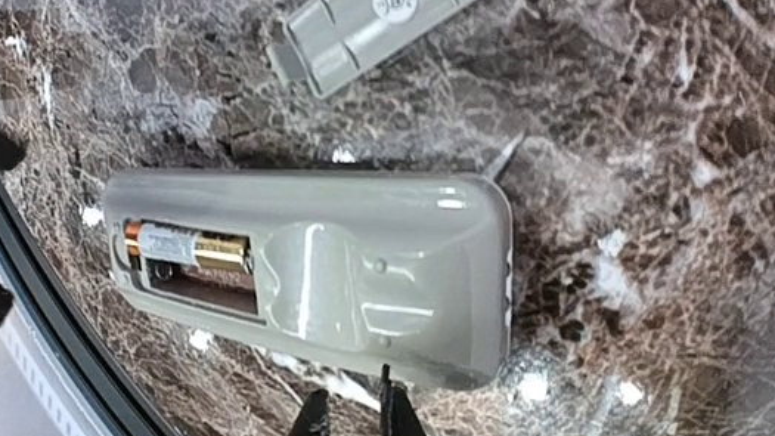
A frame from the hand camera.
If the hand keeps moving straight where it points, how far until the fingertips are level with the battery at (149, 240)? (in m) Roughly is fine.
The battery at (149, 240): 0.05 meters.
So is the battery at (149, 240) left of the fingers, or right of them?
Left, as far as I can tell.
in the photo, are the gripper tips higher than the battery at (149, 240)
No.
